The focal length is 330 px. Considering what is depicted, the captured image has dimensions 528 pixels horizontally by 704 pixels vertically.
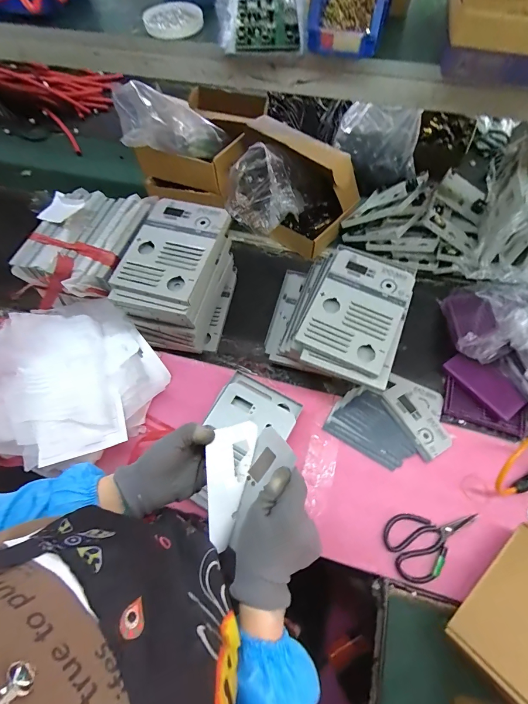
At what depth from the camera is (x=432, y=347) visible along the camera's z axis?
2.734 ft

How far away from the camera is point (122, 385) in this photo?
65.6cm

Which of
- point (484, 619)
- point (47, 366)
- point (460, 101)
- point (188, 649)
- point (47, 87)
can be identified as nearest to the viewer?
point (188, 649)

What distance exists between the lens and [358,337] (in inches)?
22.22

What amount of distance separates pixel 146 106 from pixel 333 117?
1.997 feet

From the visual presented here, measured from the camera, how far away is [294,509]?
341 millimetres

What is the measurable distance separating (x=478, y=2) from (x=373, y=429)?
0.640m

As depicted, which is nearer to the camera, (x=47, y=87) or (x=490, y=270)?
(x=490, y=270)

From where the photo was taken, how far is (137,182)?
1088 mm

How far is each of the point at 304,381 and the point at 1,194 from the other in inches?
47.00

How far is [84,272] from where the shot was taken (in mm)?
663

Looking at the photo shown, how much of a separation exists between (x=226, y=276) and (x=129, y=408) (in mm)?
353

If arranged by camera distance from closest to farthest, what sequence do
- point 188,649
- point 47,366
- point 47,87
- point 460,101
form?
point 188,649 → point 460,101 → point 47,366 → point 47,87

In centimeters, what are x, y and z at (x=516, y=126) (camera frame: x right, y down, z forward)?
(83.1, -74.2, 108.9)

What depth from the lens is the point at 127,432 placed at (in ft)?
2.075

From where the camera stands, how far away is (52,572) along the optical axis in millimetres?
228

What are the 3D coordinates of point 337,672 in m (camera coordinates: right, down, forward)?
(0.185, 0.807, 0.834)

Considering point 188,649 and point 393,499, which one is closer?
point 188,649

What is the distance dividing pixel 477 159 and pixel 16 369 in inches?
54.15

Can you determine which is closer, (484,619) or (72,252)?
(484,619)

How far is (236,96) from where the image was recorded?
100.7 centimetres

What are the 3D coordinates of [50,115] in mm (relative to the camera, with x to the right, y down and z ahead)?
(-816, -906, 1267)

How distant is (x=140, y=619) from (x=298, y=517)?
0.535 feet
